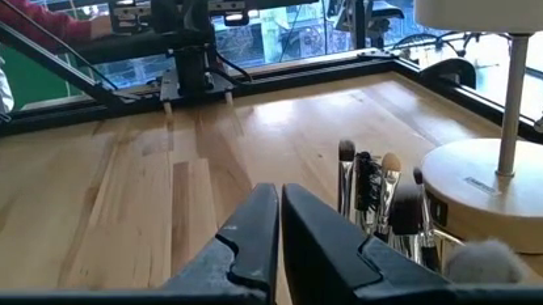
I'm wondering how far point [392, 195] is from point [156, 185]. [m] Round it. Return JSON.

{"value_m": 0.34}

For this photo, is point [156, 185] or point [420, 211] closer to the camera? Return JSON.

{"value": "point [420, 211]"}

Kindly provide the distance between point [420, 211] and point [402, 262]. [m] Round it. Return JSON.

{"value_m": 0.15}

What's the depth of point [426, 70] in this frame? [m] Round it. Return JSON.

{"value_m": 0.70}

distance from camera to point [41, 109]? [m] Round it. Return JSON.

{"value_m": 0.74}

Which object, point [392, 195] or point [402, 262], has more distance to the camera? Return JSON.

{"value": "point [392, 195]"}

